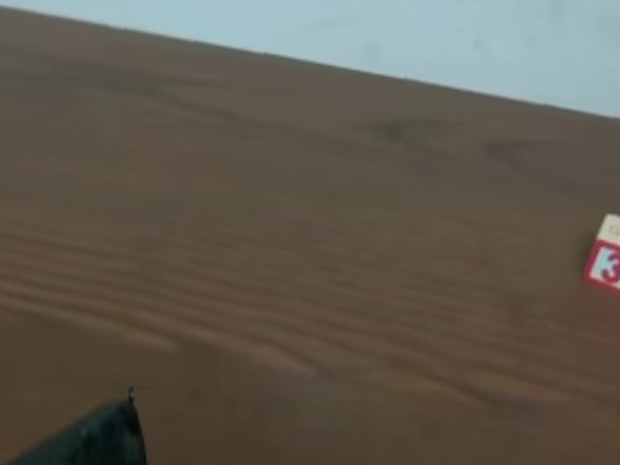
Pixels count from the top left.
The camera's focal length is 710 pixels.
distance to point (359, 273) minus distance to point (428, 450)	9 centimetres.
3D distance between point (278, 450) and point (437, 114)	34 centimetres.
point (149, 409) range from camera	31 centimetres.
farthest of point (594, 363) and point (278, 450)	Point (594, 363).
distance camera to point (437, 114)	56 centimetres.
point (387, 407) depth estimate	31 centimetres.
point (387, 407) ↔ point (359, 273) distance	9 centimetres.
